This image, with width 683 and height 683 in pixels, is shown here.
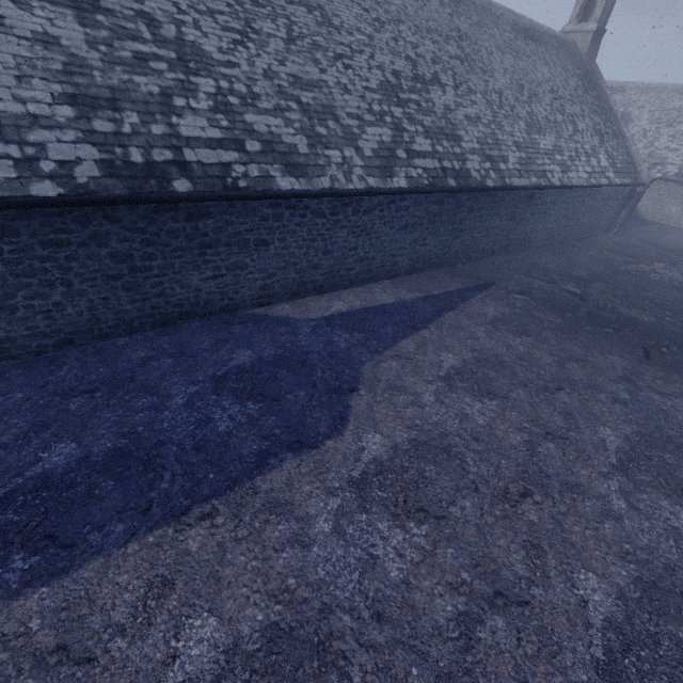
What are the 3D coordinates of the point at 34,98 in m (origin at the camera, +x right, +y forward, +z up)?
(-4.97, 5.53, 3.93)

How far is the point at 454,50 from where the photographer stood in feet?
42.0

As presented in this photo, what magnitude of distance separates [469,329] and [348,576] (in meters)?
6.99

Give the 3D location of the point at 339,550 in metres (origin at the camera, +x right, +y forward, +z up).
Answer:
(-0.02, 4.35, -2.66)

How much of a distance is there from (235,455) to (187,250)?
437cm

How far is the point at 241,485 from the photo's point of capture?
16.1 feet

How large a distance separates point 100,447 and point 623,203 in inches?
1069

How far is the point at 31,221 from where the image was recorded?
5.46 meters

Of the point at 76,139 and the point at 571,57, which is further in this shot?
the point at 571,57

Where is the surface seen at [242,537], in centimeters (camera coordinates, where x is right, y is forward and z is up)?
(-125, 433, -248)

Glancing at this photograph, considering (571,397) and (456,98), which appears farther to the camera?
(456,98)

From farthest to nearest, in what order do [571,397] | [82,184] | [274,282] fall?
[274,282], [571,397], [82,184]

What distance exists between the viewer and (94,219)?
592 centimetres

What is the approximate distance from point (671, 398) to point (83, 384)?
40.4 feet

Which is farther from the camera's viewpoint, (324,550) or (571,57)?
(571,57)

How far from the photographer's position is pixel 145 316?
288 inches

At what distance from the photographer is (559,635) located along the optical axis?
389 centimetres

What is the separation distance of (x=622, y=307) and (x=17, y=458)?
53.1 feet

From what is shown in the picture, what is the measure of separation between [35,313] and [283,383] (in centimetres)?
459

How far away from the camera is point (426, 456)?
570cm

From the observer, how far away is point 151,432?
5430mm

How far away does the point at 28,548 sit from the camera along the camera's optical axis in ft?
13.0

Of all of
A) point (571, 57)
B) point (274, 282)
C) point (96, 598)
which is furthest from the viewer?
point (571, 57)
